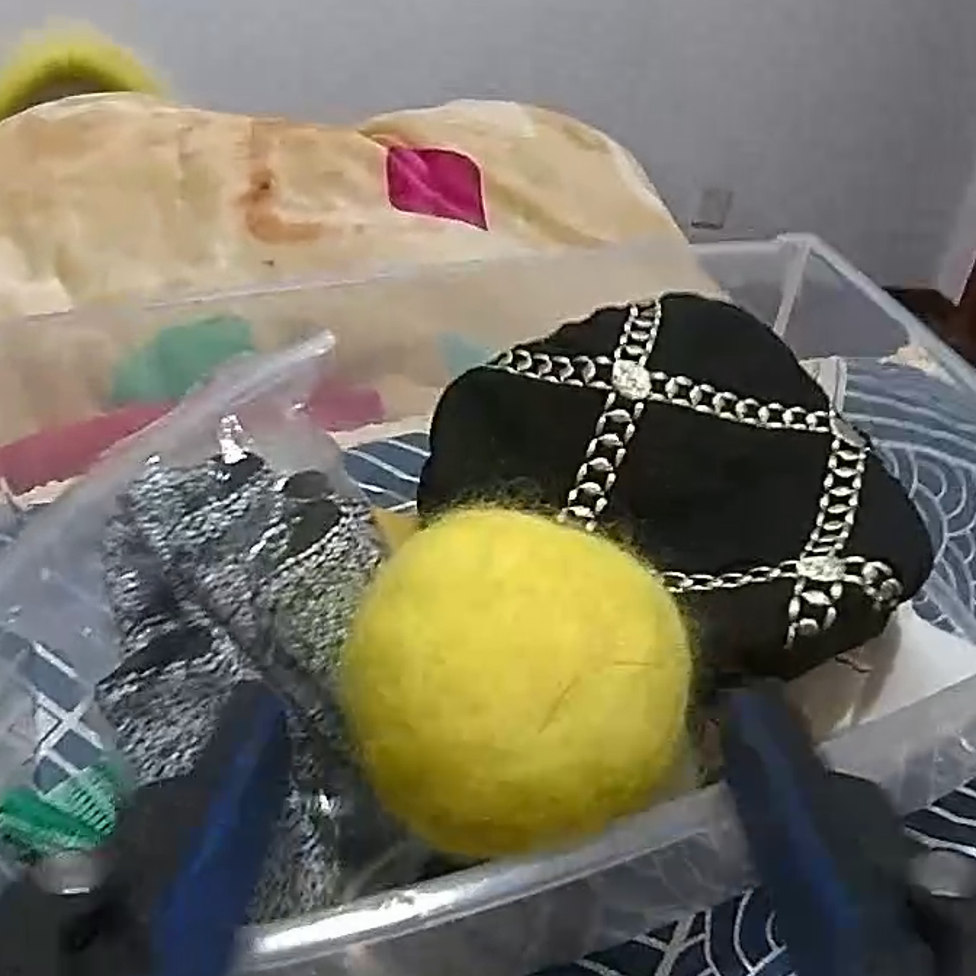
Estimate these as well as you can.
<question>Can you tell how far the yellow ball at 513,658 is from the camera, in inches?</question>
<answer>It's about 4.2 in away.</answer>
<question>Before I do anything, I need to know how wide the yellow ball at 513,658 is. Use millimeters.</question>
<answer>It measures about 47 mm.</answer>
